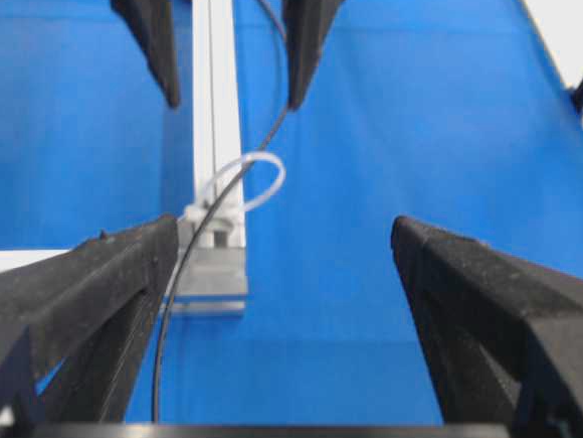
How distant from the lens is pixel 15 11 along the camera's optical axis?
0.489 metres

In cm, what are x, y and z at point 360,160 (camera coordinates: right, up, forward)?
(4.9, 4.2, 45.6)

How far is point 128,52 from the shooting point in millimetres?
479

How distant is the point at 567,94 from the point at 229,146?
0.298 metres

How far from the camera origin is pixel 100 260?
110 millimetres

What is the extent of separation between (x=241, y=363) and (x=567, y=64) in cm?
39.7

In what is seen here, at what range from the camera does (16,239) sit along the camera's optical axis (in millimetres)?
374

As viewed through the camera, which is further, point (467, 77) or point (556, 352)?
point (467, 77)

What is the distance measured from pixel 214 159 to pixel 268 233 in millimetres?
59

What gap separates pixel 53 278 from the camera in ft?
0.322

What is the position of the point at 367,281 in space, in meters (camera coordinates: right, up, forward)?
(0.047, -0.038, 0.397)

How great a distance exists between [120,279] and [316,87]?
39.7cm

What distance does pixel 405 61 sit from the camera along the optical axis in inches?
20.66

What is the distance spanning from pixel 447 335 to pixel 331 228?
291 mm

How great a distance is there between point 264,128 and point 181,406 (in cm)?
20.9

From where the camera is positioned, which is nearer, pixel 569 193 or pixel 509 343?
pixel 509 343

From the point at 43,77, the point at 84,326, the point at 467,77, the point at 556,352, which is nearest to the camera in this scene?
the point at 556,352

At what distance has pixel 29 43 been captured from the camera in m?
0.470

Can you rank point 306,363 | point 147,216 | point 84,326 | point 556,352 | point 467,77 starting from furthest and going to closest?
1. point 467,77
2. point 147,216
3. point 306,363
4. point 84,326
5. point 556,352

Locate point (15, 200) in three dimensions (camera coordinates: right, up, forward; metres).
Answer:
(-0.170, 0.011, 0.389)

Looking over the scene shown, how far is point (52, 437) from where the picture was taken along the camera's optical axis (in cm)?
7.0

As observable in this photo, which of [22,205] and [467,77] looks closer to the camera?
[22,205]

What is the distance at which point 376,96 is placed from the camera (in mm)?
496
